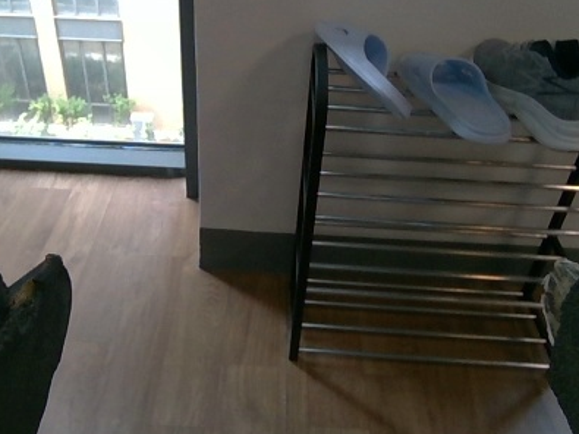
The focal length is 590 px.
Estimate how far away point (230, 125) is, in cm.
104.9
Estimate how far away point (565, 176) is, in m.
1.076
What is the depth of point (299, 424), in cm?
90.3
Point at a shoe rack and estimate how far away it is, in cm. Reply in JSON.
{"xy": [509, 207], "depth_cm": 111.5}
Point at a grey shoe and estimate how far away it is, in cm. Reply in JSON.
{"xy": [541, 82], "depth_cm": 75.0}
